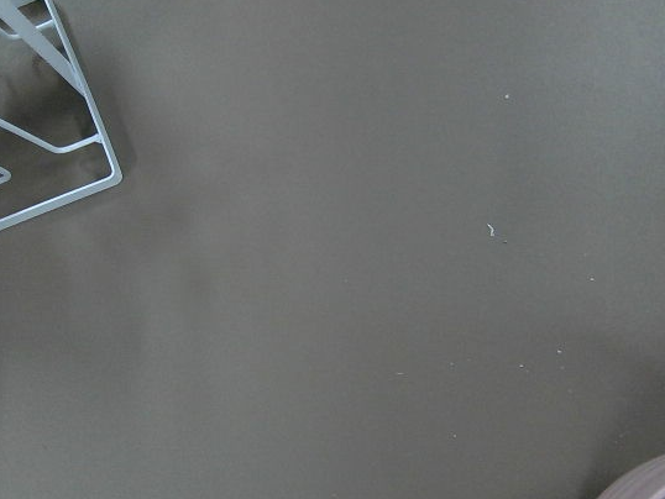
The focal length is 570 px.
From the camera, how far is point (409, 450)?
0.343m

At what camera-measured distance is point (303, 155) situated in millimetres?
359

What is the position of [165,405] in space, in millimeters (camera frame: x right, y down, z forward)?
(-99, 93, 340)

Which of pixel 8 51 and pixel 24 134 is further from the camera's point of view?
pixel 8 51

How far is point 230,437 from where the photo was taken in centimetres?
34.0

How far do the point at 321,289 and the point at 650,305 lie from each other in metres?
0.205

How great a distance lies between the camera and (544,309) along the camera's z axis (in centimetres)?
35.5

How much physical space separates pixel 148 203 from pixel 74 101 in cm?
7.8

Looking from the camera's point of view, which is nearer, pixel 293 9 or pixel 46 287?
pixel 46 287

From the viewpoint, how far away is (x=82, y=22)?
36.2 centimetres

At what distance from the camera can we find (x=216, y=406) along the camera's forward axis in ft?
1.119

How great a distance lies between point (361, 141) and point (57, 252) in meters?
0.198

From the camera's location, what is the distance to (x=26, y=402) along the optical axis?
0.337 metres

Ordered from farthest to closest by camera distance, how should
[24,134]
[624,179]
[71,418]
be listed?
[624,179] > [71,418] > [24,134]

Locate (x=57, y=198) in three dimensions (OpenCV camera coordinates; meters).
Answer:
(-0.162, -0.030, 0.338)

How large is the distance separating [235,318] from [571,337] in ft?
0.677

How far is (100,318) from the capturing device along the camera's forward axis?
0.344m

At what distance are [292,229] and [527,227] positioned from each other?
0.146 meters

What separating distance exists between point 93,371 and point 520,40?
337mm

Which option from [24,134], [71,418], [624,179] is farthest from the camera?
[624,179]

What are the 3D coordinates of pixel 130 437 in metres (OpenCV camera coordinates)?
(-0.119, 0.111, 0.337)

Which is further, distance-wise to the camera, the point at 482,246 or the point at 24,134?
the point at 482,246

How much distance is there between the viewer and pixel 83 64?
1.179ft
